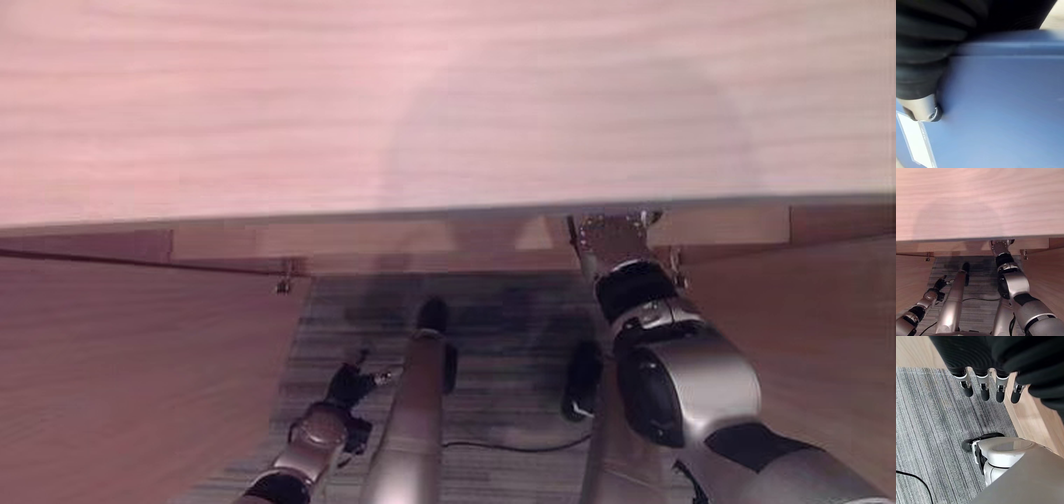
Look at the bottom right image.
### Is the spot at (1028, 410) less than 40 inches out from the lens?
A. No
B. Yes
B. Yes

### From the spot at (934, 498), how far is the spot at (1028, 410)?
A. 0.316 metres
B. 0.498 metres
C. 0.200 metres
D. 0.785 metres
B. 0.498 metres

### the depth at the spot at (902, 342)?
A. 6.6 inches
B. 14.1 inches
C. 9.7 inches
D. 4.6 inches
B. 14.1 inches

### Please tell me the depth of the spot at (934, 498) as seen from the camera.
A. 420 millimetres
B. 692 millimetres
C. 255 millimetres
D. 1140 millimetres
A. 420 millimetres

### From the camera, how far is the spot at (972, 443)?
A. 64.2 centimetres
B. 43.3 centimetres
B. 43.3 centimetres

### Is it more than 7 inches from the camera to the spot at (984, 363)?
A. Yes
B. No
B. No

